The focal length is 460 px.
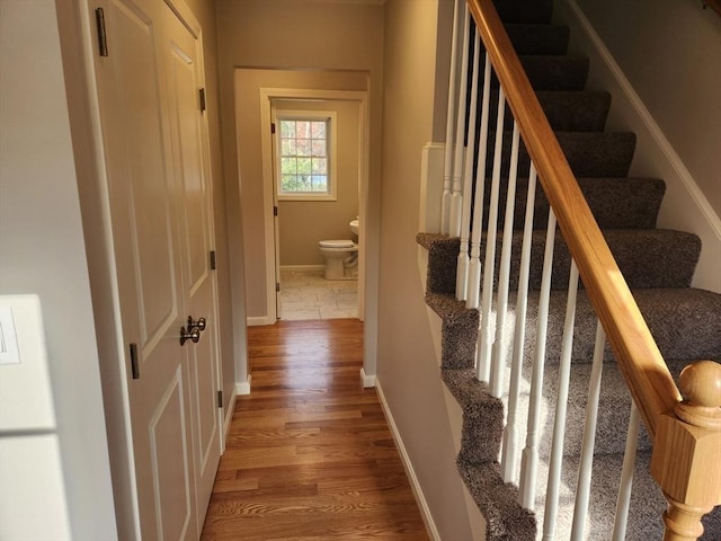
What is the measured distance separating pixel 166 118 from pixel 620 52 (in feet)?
6.83

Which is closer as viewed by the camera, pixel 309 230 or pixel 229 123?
pixel 229 123

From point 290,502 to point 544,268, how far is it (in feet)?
5.54

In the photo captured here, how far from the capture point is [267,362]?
11.6 ft

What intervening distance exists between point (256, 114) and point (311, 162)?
7.12 ft

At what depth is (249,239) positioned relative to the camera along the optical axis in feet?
13.5

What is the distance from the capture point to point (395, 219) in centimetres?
240

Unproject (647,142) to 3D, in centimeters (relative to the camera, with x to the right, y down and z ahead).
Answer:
(127, -57, 205)

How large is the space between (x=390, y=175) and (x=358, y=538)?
1759 mm

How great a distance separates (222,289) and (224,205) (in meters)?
0.50

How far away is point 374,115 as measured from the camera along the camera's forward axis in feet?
9.00

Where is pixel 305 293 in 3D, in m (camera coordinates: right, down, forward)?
(-0.63, 0.27, 5.31)

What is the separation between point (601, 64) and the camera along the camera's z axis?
2.31m

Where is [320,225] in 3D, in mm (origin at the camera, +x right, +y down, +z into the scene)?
(-537, -597, 6195)

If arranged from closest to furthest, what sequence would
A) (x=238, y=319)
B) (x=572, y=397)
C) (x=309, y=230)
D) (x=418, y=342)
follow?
(x=572, y=397)
(x=418, y=342)
(x=238, y=319)
(x=309, y=230)

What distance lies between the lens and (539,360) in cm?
103

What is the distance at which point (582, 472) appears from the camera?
0.92m

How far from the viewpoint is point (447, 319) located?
144 cm

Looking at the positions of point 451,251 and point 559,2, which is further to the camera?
point 559,2

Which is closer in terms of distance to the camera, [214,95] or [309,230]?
[214,95]

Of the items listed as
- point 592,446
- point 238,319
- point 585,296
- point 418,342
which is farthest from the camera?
point 238,319

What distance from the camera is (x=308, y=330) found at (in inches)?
164

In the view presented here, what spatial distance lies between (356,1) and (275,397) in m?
2.42
